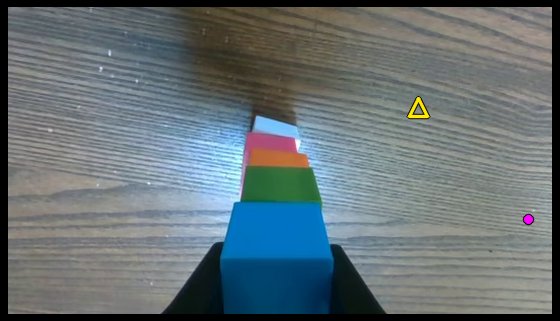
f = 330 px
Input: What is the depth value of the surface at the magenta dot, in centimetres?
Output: 23.1
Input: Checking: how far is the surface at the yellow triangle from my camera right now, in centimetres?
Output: 19.9
